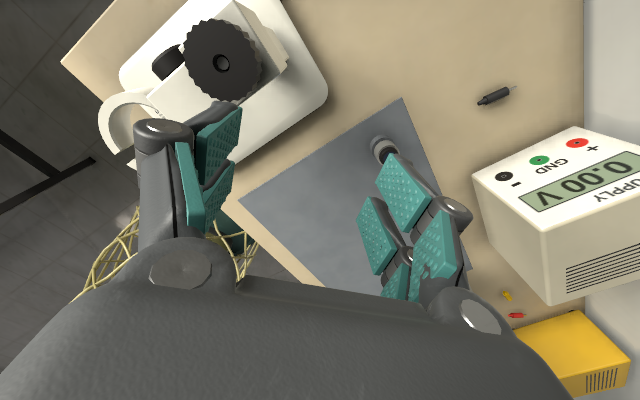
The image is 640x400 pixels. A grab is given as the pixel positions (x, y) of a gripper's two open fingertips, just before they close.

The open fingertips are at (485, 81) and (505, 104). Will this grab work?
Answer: Yes

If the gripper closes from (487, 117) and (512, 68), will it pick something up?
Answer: Yes

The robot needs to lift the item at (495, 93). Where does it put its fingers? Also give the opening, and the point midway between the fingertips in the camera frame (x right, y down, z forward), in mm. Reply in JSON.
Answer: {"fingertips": [[492, 82], [497, 104]], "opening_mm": 35, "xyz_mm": [249, -151, 339]}

